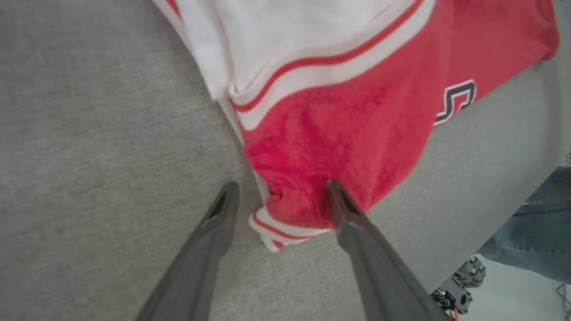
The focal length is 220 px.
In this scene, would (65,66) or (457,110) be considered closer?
(65,66)

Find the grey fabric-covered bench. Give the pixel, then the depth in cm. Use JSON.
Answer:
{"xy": [89, 134], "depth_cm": 8.3}

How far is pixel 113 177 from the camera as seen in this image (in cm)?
8.6

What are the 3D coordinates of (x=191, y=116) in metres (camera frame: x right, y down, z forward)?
(-0.040, -0.015, 0.096)

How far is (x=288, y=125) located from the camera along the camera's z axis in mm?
97

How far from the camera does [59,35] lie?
0.266 ft

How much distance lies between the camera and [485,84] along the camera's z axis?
0.543 ft

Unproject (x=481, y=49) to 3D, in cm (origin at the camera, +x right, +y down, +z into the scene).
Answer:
(15.2, -7.9, 16.2)

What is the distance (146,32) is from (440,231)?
0.219 meters

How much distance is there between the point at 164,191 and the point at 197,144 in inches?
0.95

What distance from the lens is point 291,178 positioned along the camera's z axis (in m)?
0.099

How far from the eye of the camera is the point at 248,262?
4.11 inches

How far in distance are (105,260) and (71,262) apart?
1.2 cm

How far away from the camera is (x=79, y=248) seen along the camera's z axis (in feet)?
0.267

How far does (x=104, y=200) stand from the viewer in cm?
8.4

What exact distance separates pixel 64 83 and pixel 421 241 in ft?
0.708
